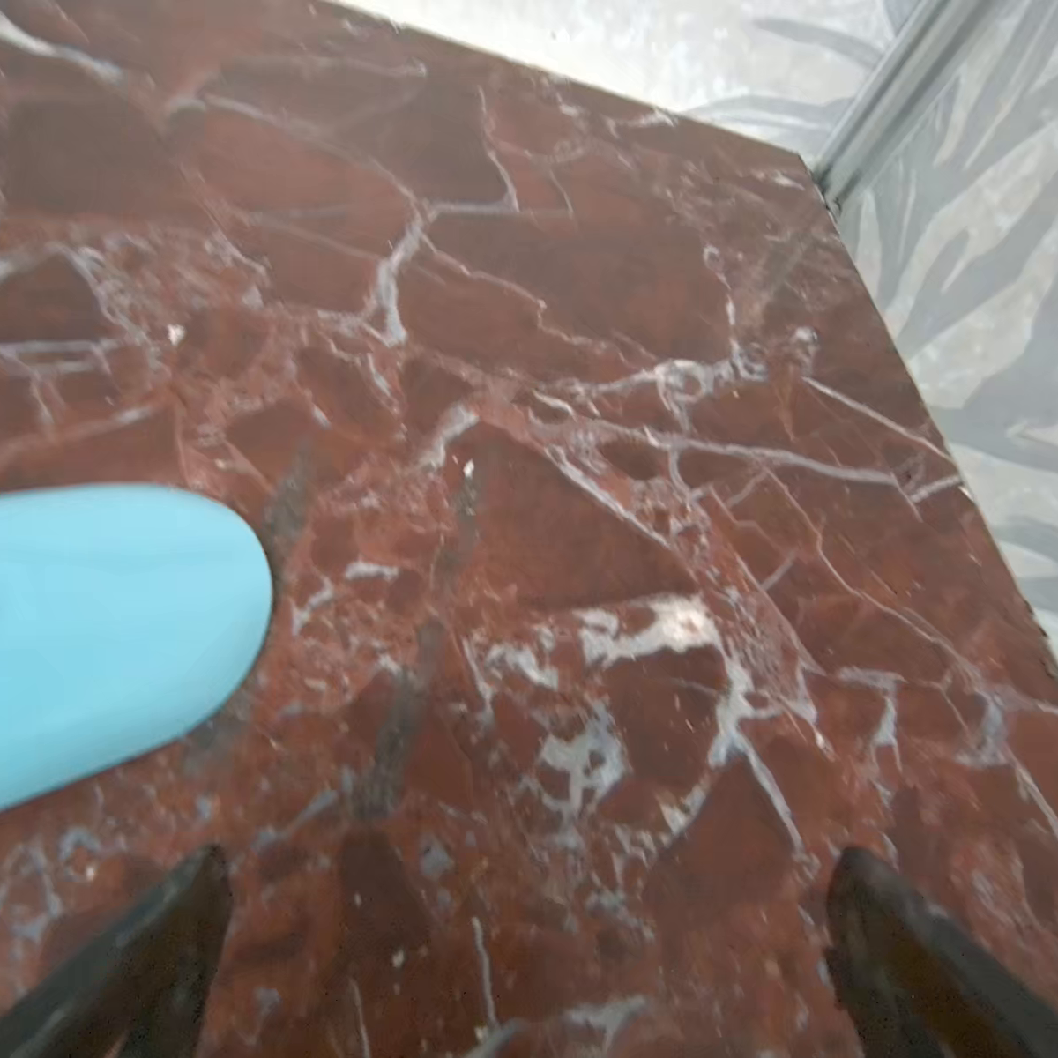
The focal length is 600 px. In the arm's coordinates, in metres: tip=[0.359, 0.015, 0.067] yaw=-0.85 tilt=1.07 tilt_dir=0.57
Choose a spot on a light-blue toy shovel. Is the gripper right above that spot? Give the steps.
Light-blue toy shovel: pixel (18, 637)
Going straight down, the gripper lands at: (450, 901)
Gap right in the image ≈ -0.098 m
Gap up in the image ≈ 0.043 m
Image right, in the arm's axes = (cos(yaw), sin(yaw)) = (cos(-0.85), sin(-0.85)) = (0.660, -0.751)
Image up, in the arm's axes = (-sin(yaw), cos(yaw)) = (0.751, 0.660)
Move = gap right · image right + gap up · image up = -0.098 · (0.660, -0.751) + 0.043 · (0.751, 0.660) = (-0.032, 0.102) m
New position = tip + move = (0.359, 0.015) + (-0.032, 0.102) = (0.327, 0.117) m
Distance to move = √((-0.032)² + 0.102²) = 0.107 m
Lined up (within 0.02 m)? 0.107 ≥ 0.02, so no
